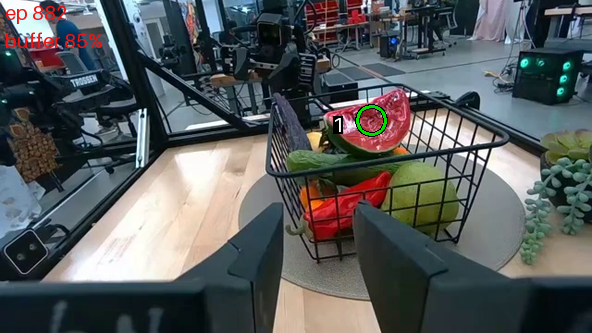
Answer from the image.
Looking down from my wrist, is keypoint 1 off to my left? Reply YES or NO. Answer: NO.
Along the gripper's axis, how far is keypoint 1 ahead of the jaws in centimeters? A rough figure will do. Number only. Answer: 28
